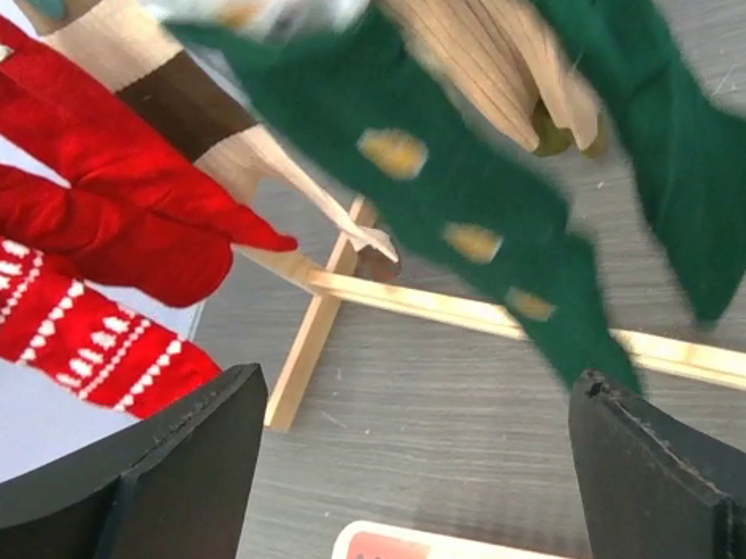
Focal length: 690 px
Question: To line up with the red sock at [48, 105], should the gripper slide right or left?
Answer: Left.

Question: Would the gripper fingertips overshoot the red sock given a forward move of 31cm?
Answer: Yes.

